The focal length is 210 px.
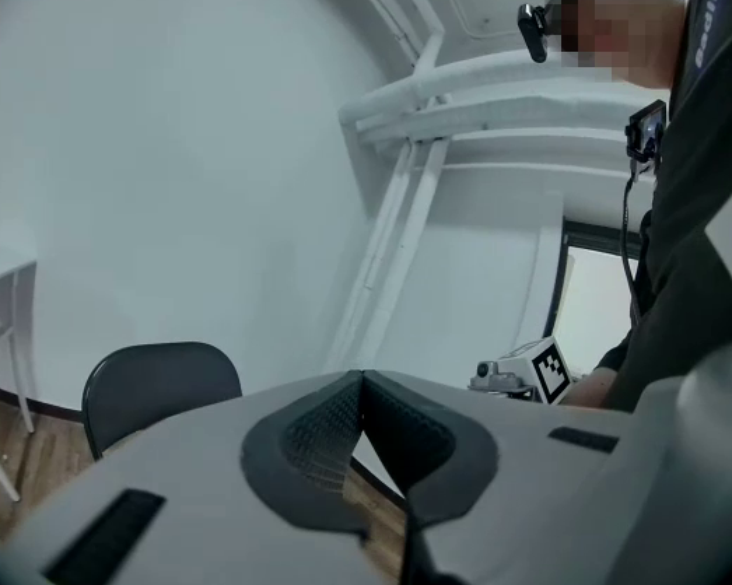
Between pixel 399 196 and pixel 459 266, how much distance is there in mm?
496

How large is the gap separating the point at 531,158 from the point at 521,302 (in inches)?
31.70

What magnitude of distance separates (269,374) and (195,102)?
148.8 centimetres

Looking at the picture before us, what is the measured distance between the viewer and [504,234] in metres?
0.917

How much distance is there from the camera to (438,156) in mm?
987

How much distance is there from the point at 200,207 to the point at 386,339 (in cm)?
113.2

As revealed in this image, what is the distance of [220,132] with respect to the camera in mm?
663

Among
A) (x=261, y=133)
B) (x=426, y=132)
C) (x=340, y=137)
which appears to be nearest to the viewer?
(x=261, y=133)

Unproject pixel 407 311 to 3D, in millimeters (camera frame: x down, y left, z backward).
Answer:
(105, -229, -1143)

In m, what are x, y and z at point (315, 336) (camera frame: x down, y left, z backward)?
(0.305, 0.342, -1.417)

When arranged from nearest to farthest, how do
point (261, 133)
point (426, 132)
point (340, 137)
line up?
1. point (261, 133)
2. point (426, 132)
3. point (340, 137)

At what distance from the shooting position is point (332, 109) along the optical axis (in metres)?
0.996

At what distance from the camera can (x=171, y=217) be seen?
65.0cm

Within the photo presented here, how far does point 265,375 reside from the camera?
1204 mm

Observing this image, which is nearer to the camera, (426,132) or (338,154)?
(426,132)

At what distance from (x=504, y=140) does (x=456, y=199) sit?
1.440 feet

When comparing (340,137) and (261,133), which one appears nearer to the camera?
(261,133)

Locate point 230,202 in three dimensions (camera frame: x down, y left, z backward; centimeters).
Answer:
(-40.3, 62.4, -80.9)

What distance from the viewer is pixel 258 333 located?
43.43 inches

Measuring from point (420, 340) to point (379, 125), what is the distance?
1.304m

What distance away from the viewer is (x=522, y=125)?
0.658 m

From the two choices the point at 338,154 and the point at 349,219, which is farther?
the point at 349,219

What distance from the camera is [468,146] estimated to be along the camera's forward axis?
1020 mm
